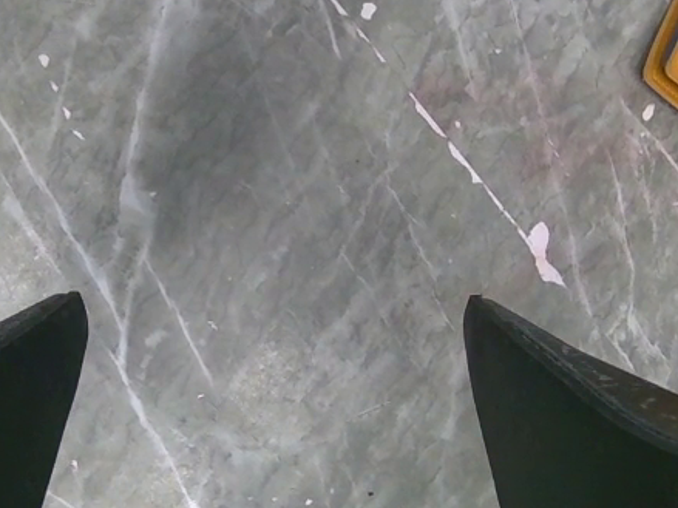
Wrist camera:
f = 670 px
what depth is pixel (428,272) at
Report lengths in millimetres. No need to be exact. 294
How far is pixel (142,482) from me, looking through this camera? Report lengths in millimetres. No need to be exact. 269
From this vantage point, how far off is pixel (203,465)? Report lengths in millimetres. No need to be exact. 276
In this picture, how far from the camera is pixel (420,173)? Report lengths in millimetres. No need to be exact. 287
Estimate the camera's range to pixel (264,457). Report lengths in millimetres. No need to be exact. 283
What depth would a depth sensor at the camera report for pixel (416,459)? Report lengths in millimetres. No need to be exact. 304
